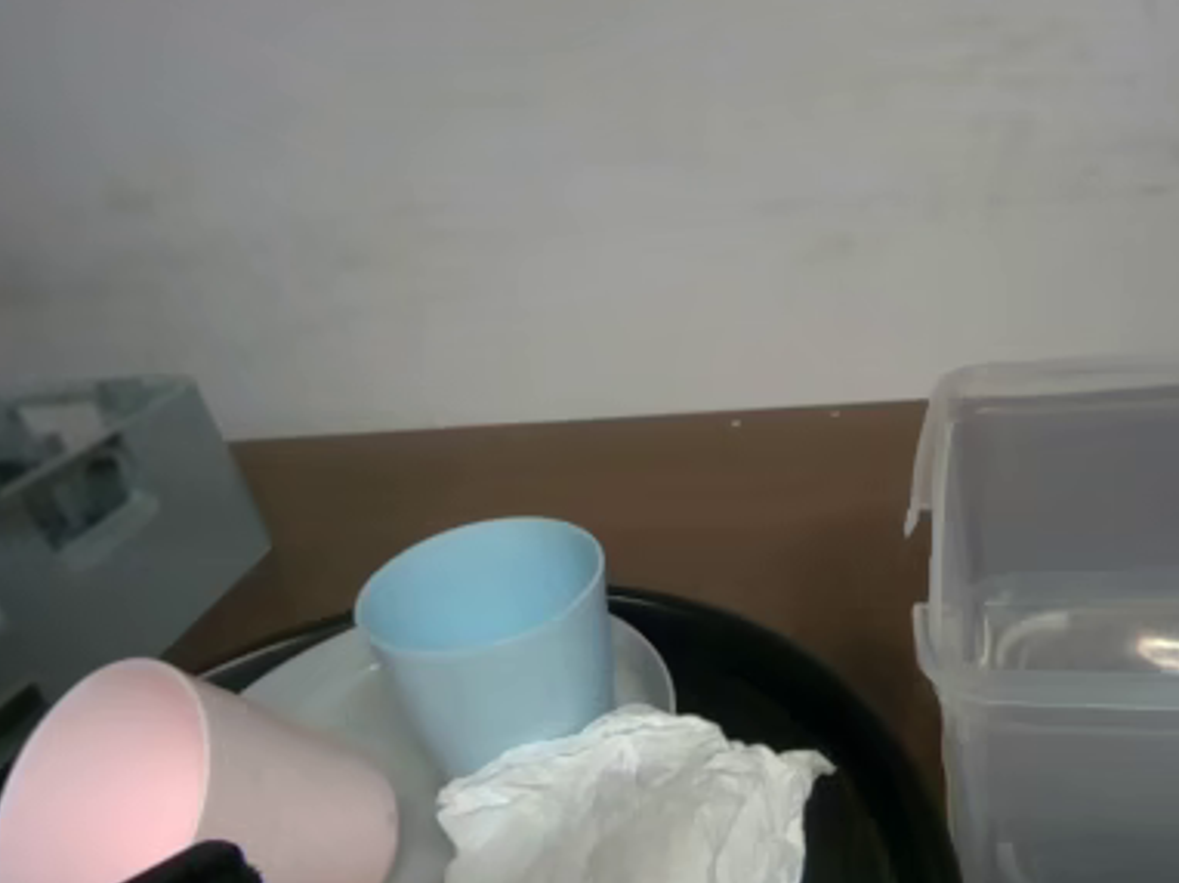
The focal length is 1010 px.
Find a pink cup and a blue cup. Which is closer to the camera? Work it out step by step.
Pink cup: pixel (168, 739), depth ~ 27.8 cm
Blue cup: pixel (483, 609), depth ~ 34.6 cm
Depths: 27.8 < 34.6
Closer: pink cup
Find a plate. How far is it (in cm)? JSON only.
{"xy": [325, 686], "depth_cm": 40.7}
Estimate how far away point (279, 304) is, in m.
0.66
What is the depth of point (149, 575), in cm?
47.7
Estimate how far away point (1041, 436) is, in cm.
36.7
